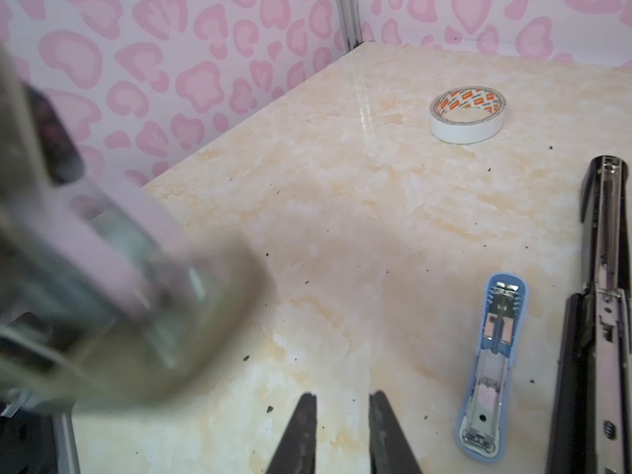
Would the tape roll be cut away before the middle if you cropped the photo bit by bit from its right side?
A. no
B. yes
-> B. yes
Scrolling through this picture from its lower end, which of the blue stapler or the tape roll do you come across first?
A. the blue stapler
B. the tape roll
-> A. the blue stapler
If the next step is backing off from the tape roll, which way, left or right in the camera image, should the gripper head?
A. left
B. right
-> A. left
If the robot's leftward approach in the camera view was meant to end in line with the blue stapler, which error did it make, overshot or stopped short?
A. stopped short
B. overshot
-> B. overshot
